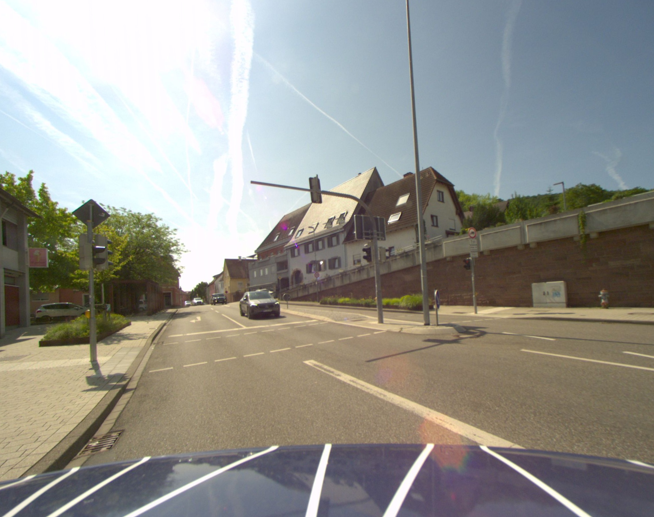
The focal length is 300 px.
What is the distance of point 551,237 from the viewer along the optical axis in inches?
611

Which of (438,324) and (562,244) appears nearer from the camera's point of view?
(438,324)

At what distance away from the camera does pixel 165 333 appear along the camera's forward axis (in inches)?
555

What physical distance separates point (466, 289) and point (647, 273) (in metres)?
8.21

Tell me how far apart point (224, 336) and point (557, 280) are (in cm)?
1660

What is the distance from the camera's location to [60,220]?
63.8 feet

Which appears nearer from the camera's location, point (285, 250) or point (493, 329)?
point (493, 329)

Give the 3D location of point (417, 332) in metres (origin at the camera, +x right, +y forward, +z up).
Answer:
(2.90, 9.44, -2.38)

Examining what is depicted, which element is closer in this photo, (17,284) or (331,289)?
(17,284)

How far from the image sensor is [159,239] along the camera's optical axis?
3005cm

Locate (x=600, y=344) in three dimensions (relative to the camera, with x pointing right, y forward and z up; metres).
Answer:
(6.42, 6.86, -2.01)

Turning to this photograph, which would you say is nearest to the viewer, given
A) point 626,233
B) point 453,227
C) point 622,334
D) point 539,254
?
point 622,334

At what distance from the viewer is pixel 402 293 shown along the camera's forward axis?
79.9ft

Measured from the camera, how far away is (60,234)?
19539 mm

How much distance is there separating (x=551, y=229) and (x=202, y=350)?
56.2 feet

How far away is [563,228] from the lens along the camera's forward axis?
15156 mm

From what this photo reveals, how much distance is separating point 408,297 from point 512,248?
8454 mm

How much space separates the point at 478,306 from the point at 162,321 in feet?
67.5

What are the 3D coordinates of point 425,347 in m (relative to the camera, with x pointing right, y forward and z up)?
(2.55, 7.55, -2.30)

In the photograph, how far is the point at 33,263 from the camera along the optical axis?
1563cm

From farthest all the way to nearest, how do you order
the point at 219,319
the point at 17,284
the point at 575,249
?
the point at 219,319 > the point at 575,249 > the point at 17,284

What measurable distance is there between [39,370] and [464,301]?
66.5 ft

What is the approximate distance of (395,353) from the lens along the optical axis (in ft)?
23.3
